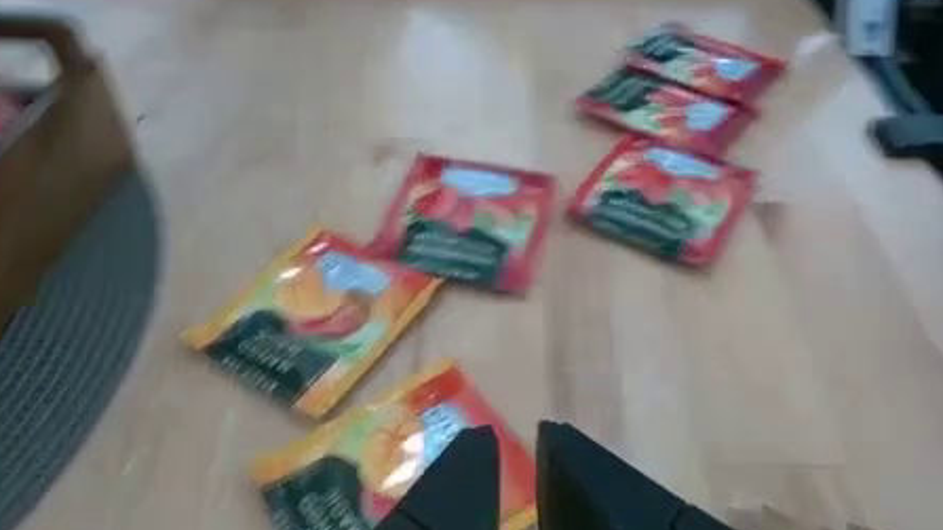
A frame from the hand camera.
1. How close are the fingertips to the orange sachet at (368, 463), distance-wise?
About 10.9 cm straight-line.
